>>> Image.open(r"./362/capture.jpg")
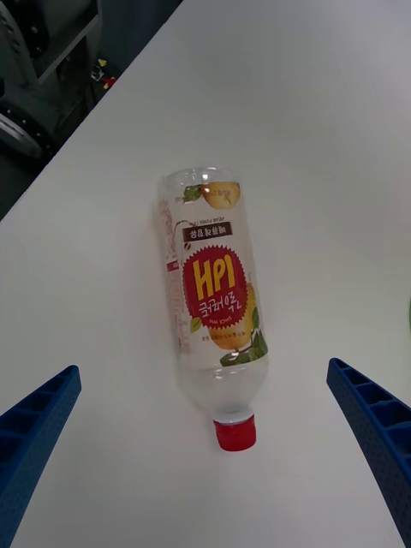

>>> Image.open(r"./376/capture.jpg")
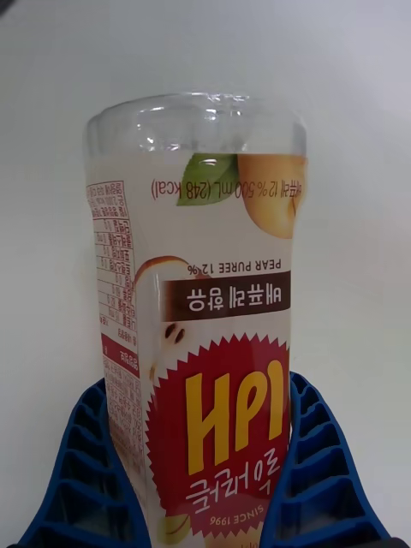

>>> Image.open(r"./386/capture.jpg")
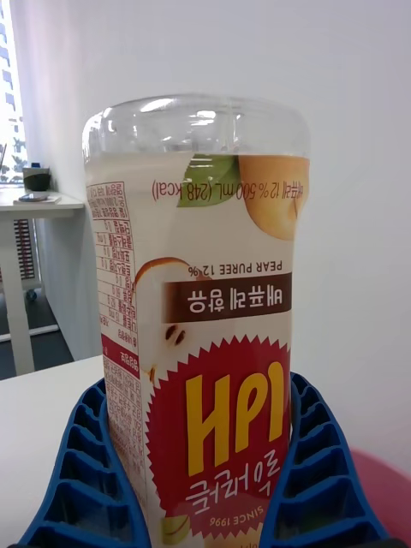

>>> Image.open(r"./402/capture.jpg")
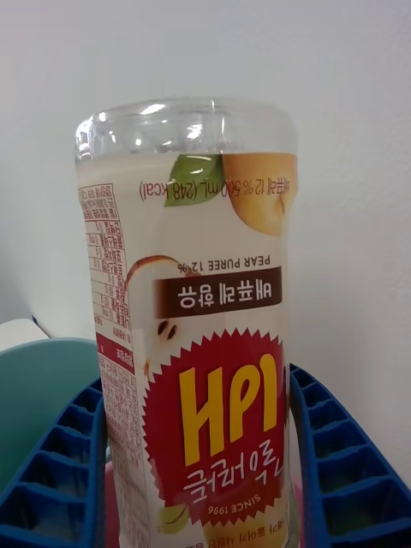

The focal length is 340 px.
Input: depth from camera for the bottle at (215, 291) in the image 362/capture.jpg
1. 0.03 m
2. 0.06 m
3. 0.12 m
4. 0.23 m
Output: 4
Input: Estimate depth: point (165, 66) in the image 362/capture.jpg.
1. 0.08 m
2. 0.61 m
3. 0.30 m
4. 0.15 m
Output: 3
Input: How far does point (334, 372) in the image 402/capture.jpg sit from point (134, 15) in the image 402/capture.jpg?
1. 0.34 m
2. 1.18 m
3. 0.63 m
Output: 1
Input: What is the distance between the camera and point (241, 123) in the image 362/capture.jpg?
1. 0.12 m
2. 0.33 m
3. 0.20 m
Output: 2
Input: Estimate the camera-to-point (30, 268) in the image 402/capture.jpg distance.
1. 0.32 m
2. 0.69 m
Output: 2
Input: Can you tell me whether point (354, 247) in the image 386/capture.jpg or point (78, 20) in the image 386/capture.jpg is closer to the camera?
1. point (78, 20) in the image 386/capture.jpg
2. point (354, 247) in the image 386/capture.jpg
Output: 2
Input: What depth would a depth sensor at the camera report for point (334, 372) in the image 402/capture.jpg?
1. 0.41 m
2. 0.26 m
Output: 2
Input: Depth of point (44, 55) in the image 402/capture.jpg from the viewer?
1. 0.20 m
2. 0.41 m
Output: 2
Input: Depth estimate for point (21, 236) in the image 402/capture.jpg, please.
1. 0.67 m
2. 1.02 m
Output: 1
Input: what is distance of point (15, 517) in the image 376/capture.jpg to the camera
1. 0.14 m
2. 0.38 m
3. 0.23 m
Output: 1
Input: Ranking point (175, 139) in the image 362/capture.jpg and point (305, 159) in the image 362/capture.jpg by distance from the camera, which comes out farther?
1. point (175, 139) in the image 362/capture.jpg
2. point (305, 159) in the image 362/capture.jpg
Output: 2
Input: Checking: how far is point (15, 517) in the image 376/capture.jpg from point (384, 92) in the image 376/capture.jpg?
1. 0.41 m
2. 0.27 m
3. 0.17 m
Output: 1
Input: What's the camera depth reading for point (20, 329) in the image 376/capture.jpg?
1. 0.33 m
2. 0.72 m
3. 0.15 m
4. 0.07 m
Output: 3
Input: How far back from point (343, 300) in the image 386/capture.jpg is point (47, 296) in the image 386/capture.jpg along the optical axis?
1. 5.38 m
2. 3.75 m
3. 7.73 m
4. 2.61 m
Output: 4
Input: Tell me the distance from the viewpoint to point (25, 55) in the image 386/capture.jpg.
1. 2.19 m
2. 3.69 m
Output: 1
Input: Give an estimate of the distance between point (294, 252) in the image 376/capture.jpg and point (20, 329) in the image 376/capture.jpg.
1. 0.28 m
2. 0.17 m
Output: 2
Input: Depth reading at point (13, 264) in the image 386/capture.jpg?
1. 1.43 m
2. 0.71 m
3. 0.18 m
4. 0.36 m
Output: 1
